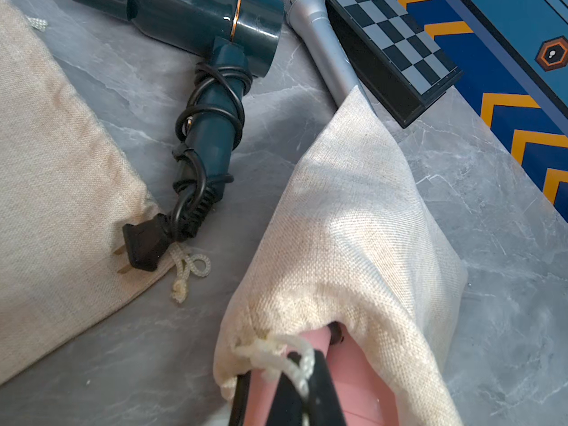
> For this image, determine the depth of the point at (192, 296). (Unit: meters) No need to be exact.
0.20m
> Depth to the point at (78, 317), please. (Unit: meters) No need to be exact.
0.17m
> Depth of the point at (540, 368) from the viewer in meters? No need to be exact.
0.29m
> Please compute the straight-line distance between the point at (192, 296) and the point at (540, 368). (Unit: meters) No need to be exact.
0.34m
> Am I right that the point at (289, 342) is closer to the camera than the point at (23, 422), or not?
Yes
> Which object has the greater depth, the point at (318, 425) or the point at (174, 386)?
The point at (174, 386)
